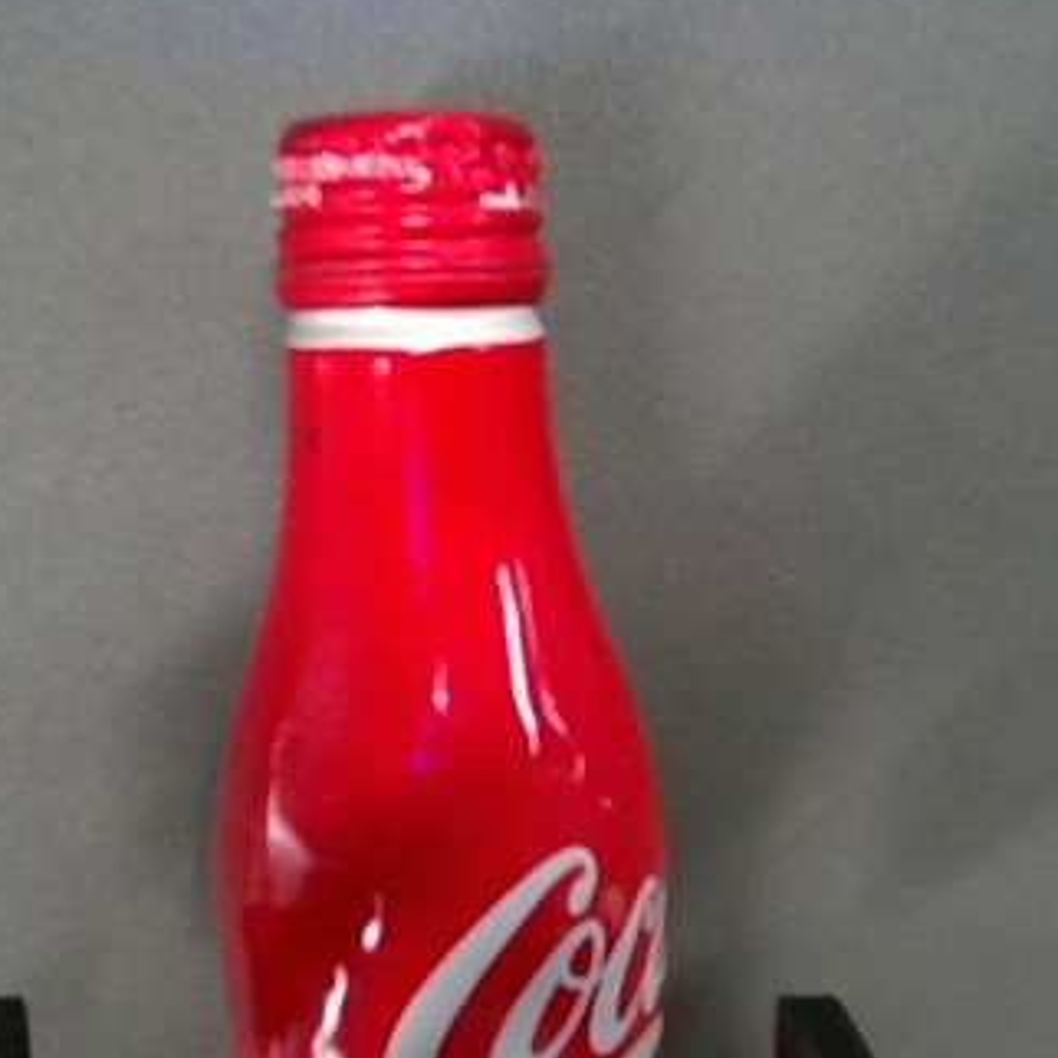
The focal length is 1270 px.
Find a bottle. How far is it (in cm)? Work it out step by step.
Position in the image: (441, 865)
Opposite edges: (231, 742), (642, 742)
Span in the image = 642 - 231 = 411 px
Actual span ≈ 4.3 cm
Distance = focal length * actual span / span in the image = 1270 * 4.3 / 411 = 13.3 cm
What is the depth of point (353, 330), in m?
0.12
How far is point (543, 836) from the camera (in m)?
0.12
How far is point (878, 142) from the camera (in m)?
0.15
